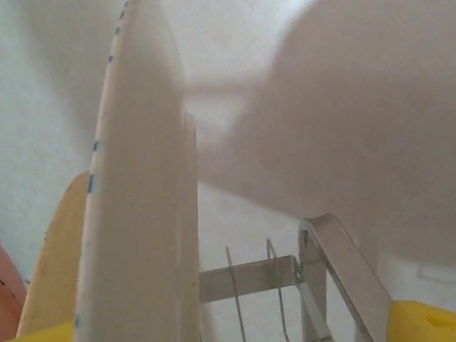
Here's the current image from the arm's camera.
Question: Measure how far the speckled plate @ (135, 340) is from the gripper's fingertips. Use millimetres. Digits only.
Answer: 43

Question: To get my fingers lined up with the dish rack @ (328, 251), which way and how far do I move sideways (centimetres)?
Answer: 2.7 right

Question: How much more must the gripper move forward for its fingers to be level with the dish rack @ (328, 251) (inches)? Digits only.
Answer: 4.9

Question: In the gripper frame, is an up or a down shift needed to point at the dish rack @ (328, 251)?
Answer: down

